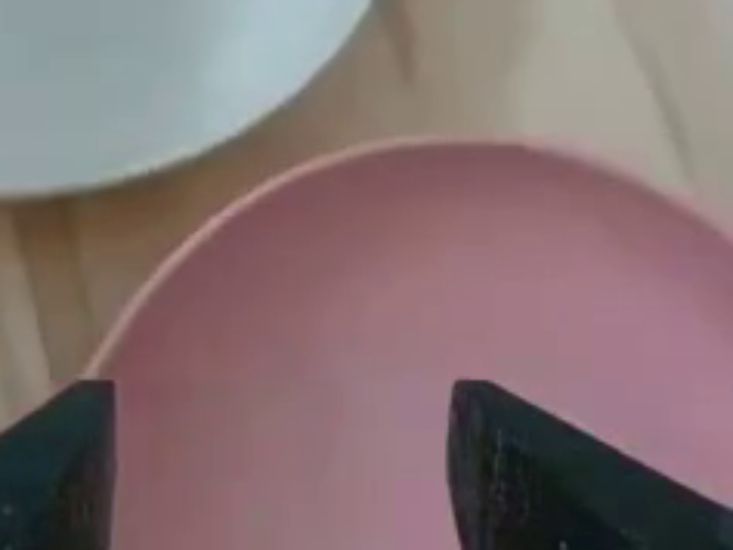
### How far off is the surface at (313, 258) from whoever took this picture? Use centimetres.
21.6 cm

### Need the closer of the surface at (722, 427) and the surface at (391, 455) to the camera.
the surface at (391, 455)

### Could you check if the surface at (415, 165) is closer to the camera than 10 cm? Reply YES or NO.
NO

### How far back from the lens is the surface at (326, 341)? Use centimetres.
22.4 cm

### Now find how far the surface at (366, 393) is from the surface at (415, 165). Use centimetres.
5.1 cm

### Compute the depth of the surface at (366, 393) in camera coordinates. Use centimetres.
22.5 cm

### What's the z-distance of the surface at (174, 415) from the camera? Use centimetres.
19.9 cm

